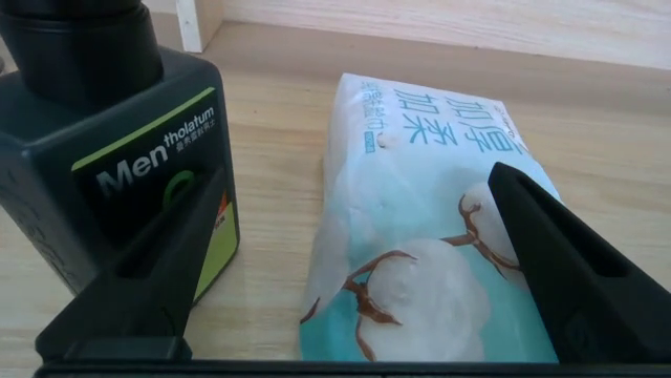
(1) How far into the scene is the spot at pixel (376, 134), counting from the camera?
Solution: Approximately 15 centimeters.
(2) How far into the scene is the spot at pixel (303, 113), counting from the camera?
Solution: Approximately 27 centimeters.
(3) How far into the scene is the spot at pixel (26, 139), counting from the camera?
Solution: Approximately 7 centimeters.
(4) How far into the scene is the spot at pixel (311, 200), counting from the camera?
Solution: Approximately 21 centimeters.
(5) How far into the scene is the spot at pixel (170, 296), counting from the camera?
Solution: Approximately 8 centimeters.
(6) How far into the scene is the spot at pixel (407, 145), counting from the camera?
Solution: Approximately 14 centimeters.
